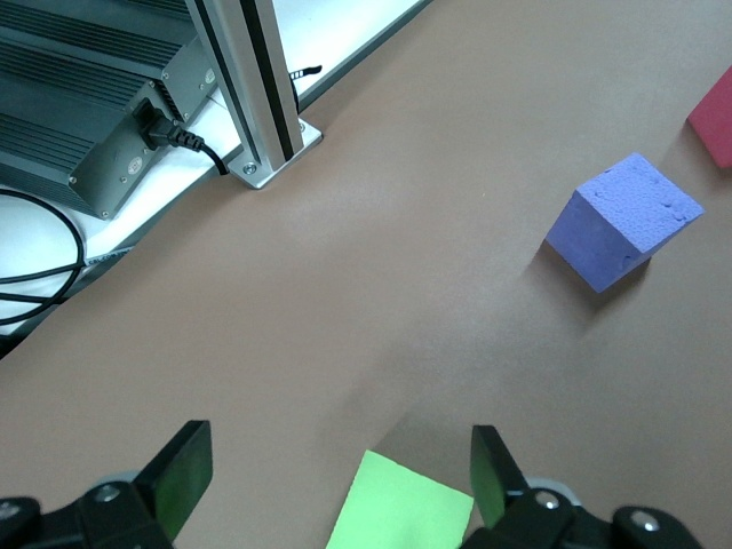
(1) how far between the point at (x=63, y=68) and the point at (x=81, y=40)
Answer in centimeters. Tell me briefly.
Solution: 3.5 cm
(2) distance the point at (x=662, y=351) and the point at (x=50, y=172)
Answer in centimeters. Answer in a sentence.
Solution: It comes to 47.4 cm.
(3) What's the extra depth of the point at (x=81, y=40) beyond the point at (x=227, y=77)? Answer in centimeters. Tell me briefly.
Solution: Close to 9.9 cm.
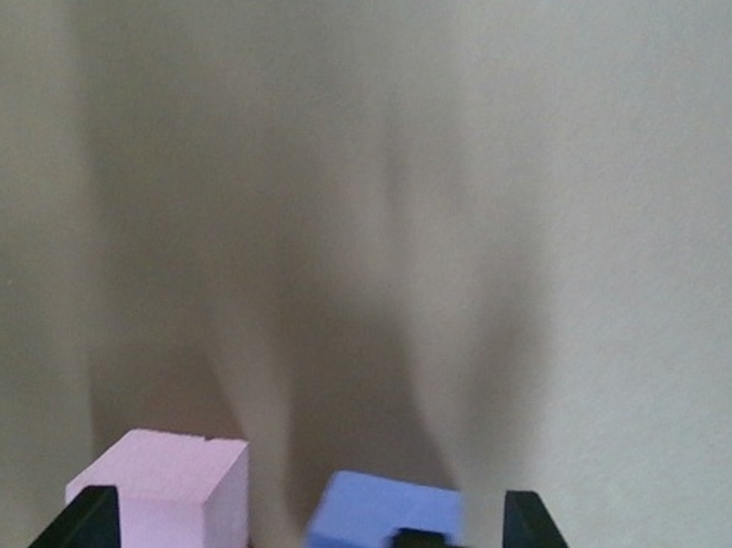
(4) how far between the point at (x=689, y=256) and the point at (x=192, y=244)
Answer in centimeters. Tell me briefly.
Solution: 21.3 cm
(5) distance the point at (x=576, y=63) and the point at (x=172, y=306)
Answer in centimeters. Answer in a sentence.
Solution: It comes to 20.4 cm.
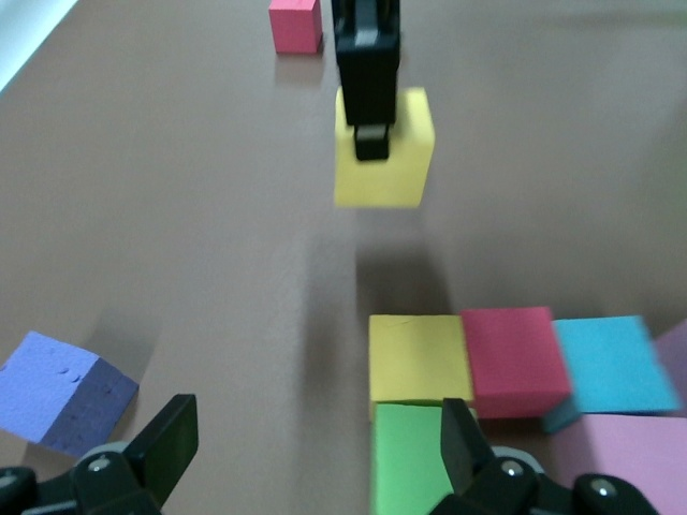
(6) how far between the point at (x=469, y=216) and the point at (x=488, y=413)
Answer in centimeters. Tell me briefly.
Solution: 19.3 cm
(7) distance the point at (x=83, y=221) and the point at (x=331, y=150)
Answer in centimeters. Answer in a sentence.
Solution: It comes to 27.3 cm.
